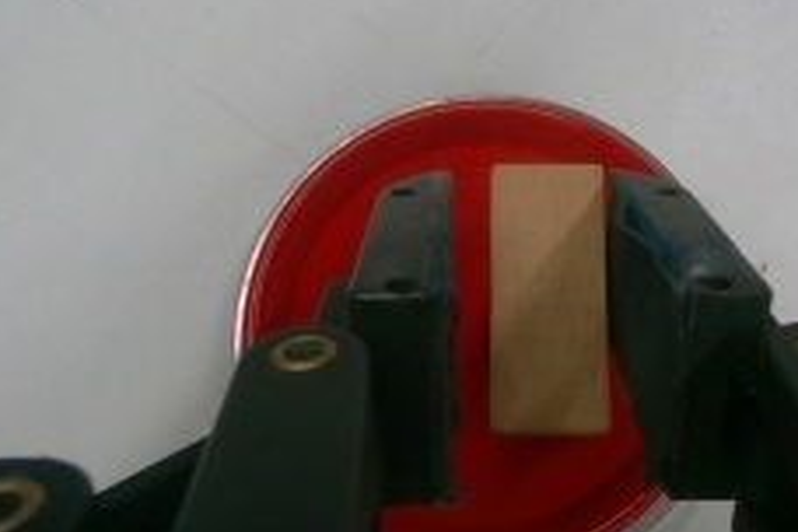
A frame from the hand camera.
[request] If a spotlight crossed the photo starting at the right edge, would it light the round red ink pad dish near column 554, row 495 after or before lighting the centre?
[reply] Before
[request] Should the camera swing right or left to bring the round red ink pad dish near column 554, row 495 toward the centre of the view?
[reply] Right
